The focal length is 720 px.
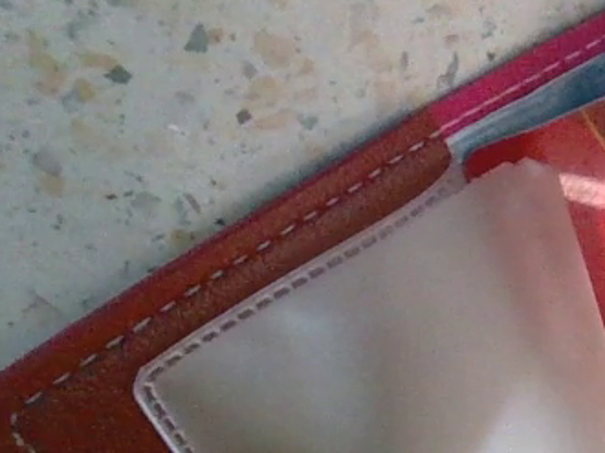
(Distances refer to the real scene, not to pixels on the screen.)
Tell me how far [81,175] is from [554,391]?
6.3 centimetres

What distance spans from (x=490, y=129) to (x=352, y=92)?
0.016m

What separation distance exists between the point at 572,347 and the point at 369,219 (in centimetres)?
3.4

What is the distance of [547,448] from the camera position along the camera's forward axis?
0.091m

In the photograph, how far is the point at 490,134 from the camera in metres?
0.082

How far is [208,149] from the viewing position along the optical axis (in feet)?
0.257

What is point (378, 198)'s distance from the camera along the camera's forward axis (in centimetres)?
8.0

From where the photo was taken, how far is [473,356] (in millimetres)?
86

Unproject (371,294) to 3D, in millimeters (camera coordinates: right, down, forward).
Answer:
(8, 8, 81)

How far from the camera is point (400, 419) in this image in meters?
0.084

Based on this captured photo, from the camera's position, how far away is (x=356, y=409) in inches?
3.26

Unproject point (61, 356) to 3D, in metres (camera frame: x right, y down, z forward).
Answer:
(-0.025, 0.014, 0.076)

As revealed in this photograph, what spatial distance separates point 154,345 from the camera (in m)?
0.077

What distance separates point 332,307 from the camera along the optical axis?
3.16 inches

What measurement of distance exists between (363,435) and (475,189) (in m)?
0.032

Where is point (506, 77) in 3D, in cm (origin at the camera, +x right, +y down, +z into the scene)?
(2.4, -1.7, 8.4)
